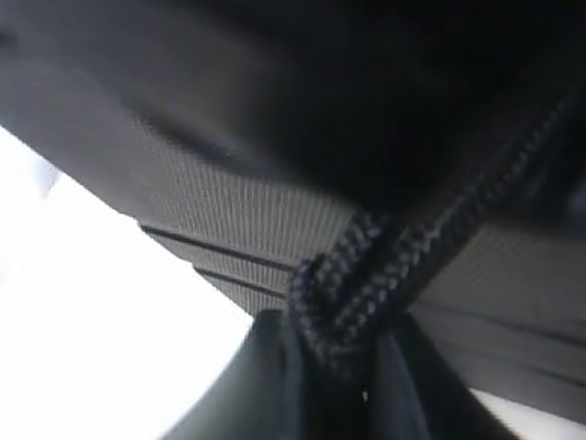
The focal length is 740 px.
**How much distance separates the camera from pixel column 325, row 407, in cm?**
Approximately 10.6cm

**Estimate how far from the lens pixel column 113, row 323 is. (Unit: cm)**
Approximately 42.0cm

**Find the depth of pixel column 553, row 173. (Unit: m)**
Approximately 0.121m

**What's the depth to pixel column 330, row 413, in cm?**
Approximately 10.6cm

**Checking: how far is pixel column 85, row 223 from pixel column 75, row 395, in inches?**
Approximately 4.2in

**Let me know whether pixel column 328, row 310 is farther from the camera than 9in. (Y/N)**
N

